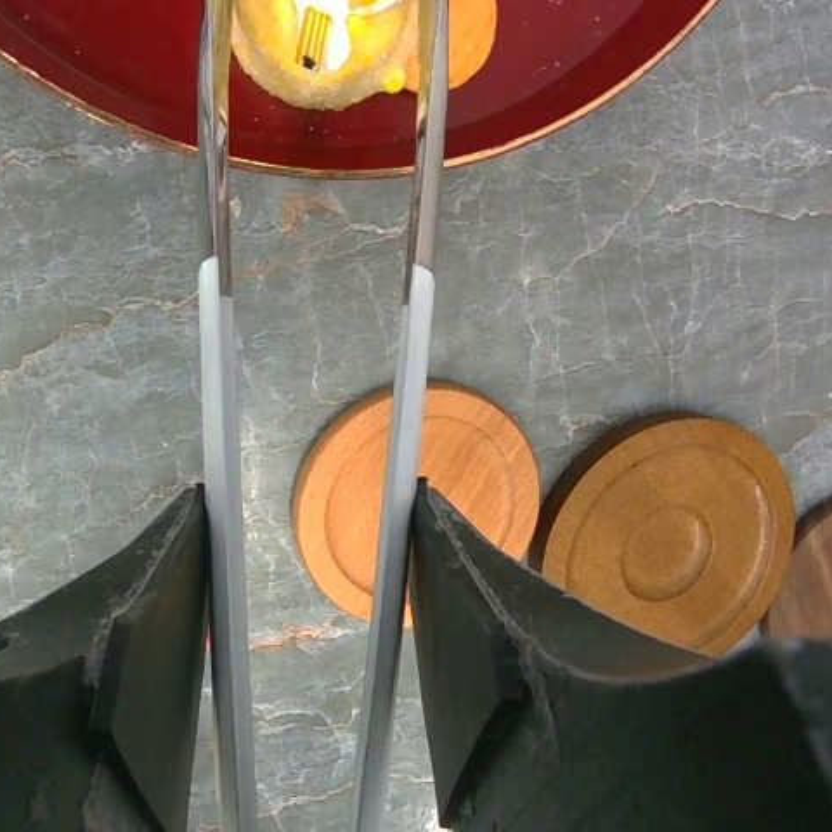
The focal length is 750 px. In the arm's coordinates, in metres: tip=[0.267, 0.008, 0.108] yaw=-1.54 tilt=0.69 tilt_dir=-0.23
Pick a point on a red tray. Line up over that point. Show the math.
Red tray: at (106, 51)
Spot straight below the gripper: (249, 402)
Offset right in the image ≈ -0.040 m
Offset up in the image ≈ 0.103 m
Image right, in the arm's axes = (cos(yaw), sin(yaw)) = (cos(-1.54), sin(-1.54)) = (0.031, -1.000)
Image up, in the arm's axes = (-sin(yaw), cos(yaw)) = (1.000, 0.031)
Move = offset right × image right + offset up × image up = -0.040 × (0.031, -1.000) + 0.103 × (1.000, 0.031) = (0.102, 0.043) m
New position = tip + move = (0.267, 0.008) + (0.102, 0.043) = (0.369, 0.051) m
Distance to move = √(0.102² + 0.043²) = 0.111 m
Lined up already (within 0.02 m)? 0.111 ≥ 0.02, so no
